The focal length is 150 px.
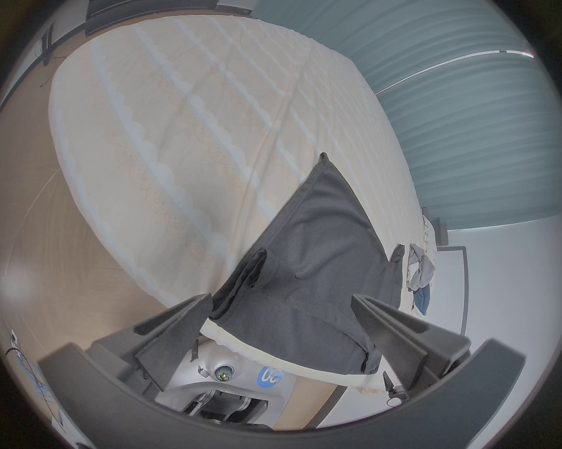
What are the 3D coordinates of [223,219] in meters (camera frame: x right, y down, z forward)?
(-0.056, -0.005, 0.146)

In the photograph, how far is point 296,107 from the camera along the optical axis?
23.0 cm

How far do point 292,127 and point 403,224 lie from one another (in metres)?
0.650

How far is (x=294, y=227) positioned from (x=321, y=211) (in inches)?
2.35

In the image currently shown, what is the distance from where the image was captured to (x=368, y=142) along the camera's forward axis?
1.358ft

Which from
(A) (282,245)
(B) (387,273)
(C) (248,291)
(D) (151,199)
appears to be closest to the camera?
(D) (151,199)

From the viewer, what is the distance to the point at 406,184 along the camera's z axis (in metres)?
0.749

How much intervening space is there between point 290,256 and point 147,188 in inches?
6.63

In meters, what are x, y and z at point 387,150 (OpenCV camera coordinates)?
(0.485, -0.337, 0.556)

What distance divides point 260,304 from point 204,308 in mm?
86

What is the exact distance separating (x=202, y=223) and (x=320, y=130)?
26.8 cm

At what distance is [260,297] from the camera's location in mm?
157

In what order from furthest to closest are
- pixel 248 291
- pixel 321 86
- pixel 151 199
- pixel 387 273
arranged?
pixel 387 273 > pixel 321 86 > pixel 248 291 > pixel 151 199

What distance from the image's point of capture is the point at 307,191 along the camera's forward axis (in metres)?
0.211

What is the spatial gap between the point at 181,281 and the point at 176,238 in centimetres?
4.1

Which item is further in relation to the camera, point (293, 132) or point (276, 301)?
point (293, 132)

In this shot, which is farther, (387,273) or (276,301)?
(387,273)

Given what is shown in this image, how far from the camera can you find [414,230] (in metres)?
0.745

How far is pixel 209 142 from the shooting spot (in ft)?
0.463

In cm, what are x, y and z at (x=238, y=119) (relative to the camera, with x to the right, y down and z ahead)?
(-5.1, -13.1, 16.3)

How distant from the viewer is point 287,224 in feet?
0.619

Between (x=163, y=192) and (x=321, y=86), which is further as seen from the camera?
(x=321, y=86)

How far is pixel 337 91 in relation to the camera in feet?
1.154
